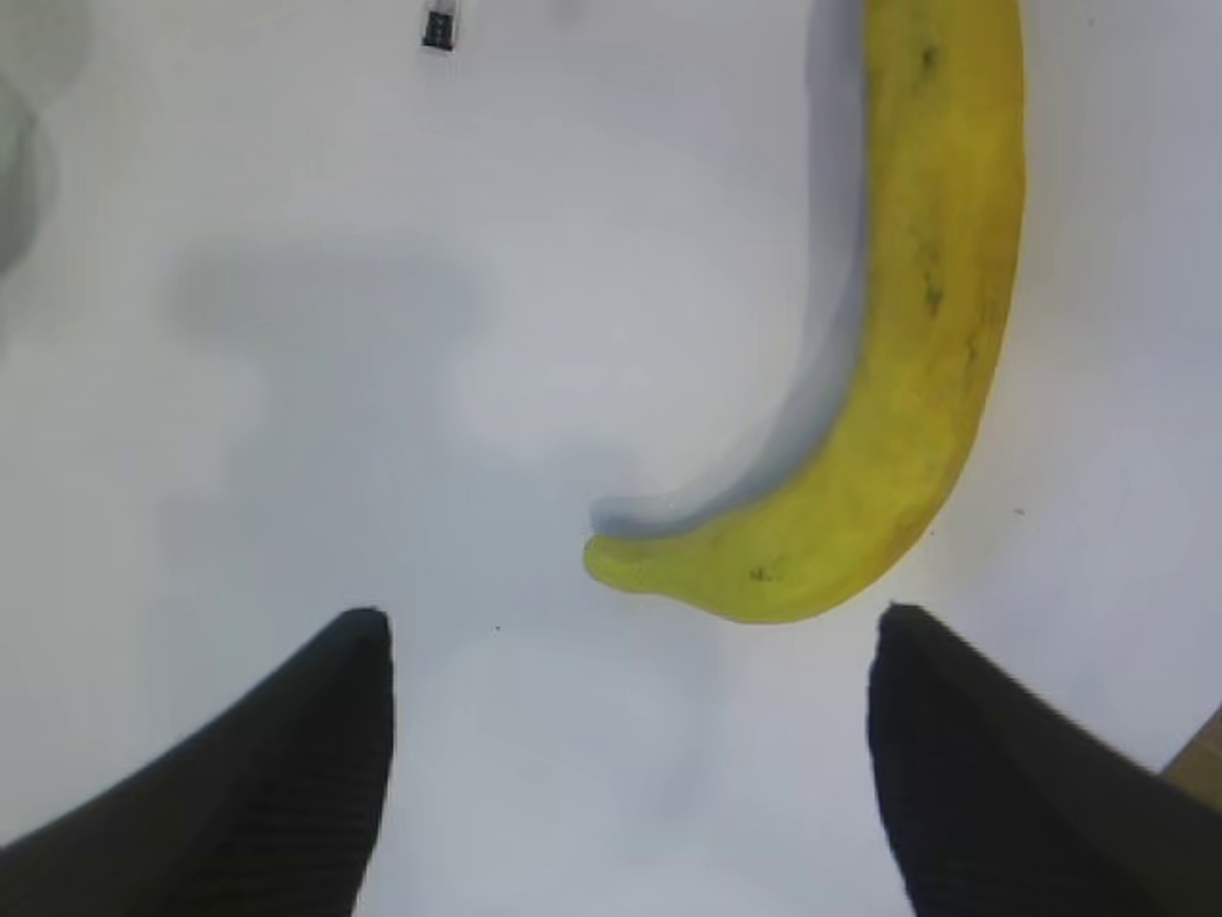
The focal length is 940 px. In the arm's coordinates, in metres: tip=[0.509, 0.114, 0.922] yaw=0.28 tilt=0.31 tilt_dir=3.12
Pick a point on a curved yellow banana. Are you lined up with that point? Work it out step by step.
Curved yellow banana: at (900, 362)
Spot straight below the gripper: (785, 410)
Error right in the image ≈ 0.029 m
Error up in the image ≈ 0.023 m
Image right, in the arm's axes = (cos(yaw), sin(yaw)) = (cos(0.28), sin(0.28)) = (0.961, 0.276)
Image up, in the arm's axes = (-sin(yaw), cos(yaw)) = (-0.276, 0.961)
Move = error right × image right + error up × image up = 0.029 × (0.961, 0.276) + 0.023 × (-0.276, 0.961) = (0.022, 0.030) m
Target = tip + move = (0.509, 0.114) + (0.022, 0.030) = (0.531, 0.144) m
Length of the move = √(0.022² + 0.030²) = 0.037 m
Lined up (within 0.02 m)? 0.037 ≥ 0.02, so no
